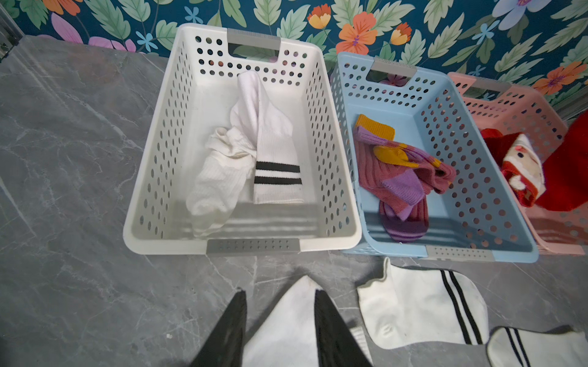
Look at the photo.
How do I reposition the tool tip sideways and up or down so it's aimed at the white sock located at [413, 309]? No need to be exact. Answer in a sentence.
Relative to where the gripper currently aims, the white sock located at [413, 309] lies 16 centimeters right and 16 centimeters down.

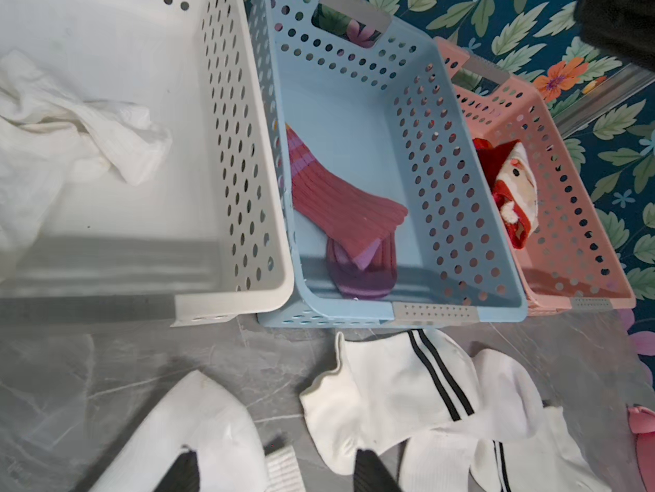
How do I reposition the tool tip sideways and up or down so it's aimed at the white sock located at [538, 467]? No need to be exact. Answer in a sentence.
Relative to where the gripper currently aims, the white sock located at [538, 467] lies 25 centimeters right and 23 centimeters down.

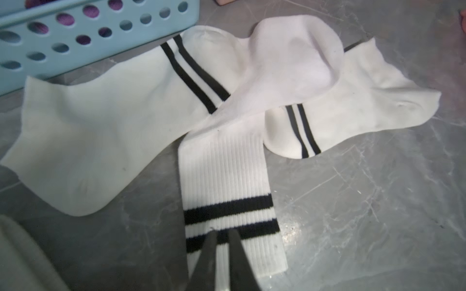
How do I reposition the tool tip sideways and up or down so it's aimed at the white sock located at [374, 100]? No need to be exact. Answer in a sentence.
Relative to where the gripper currently aims, the white sock located at [374, 100] lies 15 centimeters right and 5 centimeters up.

